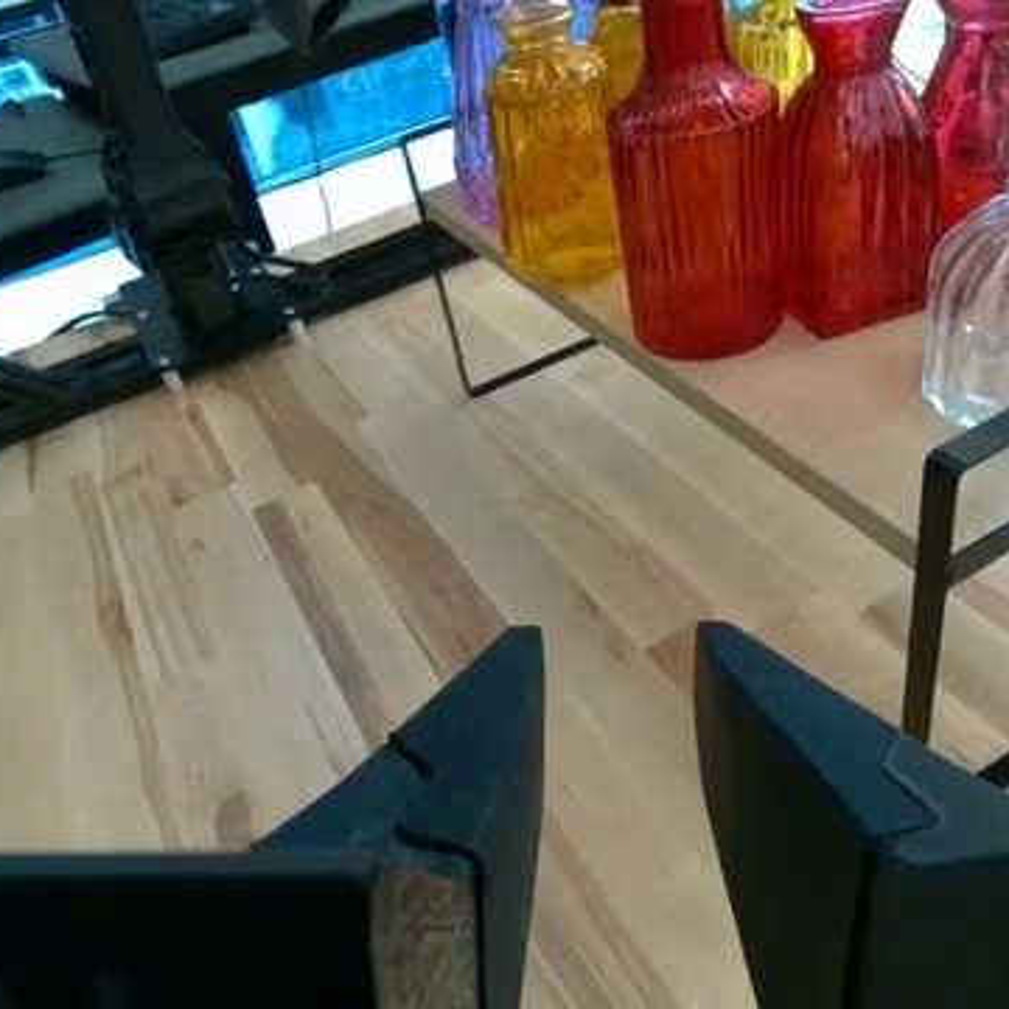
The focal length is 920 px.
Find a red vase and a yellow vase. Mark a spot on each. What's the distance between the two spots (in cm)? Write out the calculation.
Red vase: pixel (696, 124), depth ≈ 30.1 cm
Yellow vase: pixel (547, 82), depth ≈ 37.0 cm
Offset across the image ≈ 6.7 cm
Depth offset = 37.0 - 30.1 = 6.9 cm
Straight-line distance = √(offset across the image² + depth offset²) = √(6.7² + 6.9²) = 9.6 cm
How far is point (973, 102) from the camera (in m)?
0.33
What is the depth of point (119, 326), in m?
0.82
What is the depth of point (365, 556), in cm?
52.9
